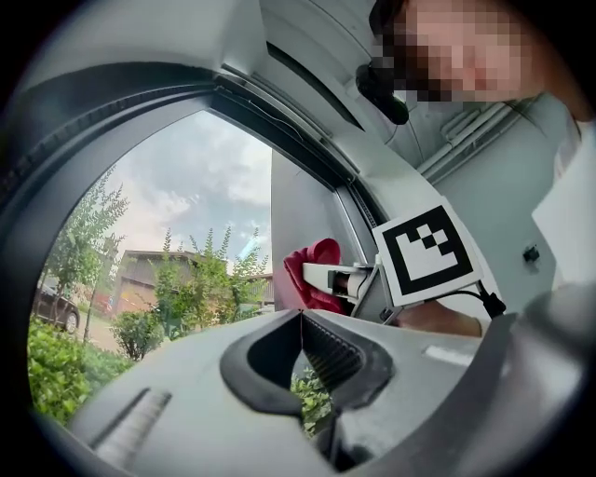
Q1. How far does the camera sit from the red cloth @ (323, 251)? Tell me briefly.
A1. 0.197 m.

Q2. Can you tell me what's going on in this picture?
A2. A fisheye view shows black gripper jaws in front of a window with greenery and a cloudy sky outside, while a person stands at the right near a device with a patterned marker and something soft and red.

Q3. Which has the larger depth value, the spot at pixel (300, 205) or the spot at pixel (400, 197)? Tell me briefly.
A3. The spot at pixel (300, 205), by depth.

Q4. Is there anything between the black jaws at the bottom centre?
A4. Nothing that I can see

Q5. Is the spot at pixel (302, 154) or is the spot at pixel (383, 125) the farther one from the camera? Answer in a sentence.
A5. The farther one is the spot at pixel (383, 125).

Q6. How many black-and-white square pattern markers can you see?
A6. There is one black-and-white square marker.

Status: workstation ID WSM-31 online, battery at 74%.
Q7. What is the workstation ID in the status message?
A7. WSM-31

